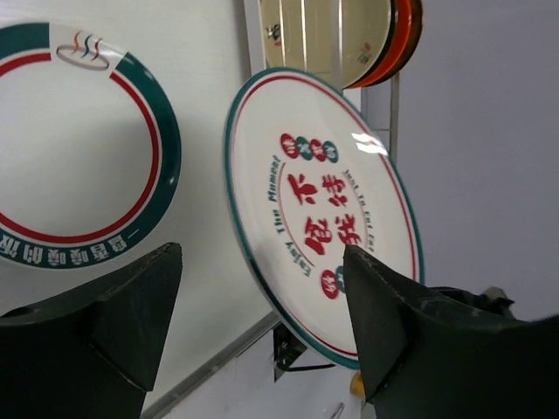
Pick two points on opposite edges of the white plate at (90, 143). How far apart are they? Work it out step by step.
Actual size: about 19.4 cm
Edges: (90, 33), (90, 265)
Apparent size = 265 - 33 = 232 px
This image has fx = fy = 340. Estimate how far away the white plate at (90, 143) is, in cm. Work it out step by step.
Depth = focal length * actual size / apparent size = 340 * 19.4 / 232 = 28.4 cm
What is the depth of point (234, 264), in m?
0.496
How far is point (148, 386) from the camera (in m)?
0.112
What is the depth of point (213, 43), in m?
0.401
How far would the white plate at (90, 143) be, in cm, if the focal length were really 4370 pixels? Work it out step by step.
Depth = focal length * actual size / apparent size = 4370 * 19.4 / 232 = 365.4 cm
